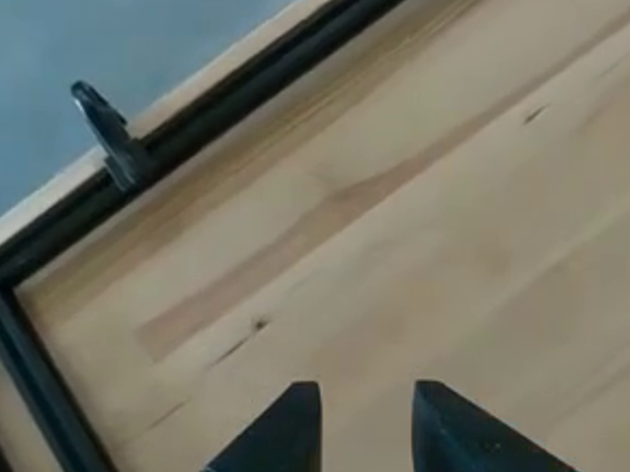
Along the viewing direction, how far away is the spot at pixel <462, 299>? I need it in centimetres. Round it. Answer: It's roughly 39 cm from the lens.
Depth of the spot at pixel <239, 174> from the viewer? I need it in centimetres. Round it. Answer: 44 cm or so.
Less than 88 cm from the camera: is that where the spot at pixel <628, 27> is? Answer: Yep
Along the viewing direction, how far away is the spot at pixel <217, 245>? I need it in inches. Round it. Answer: The spot at pixel <217, 245> sits about 17 in away.
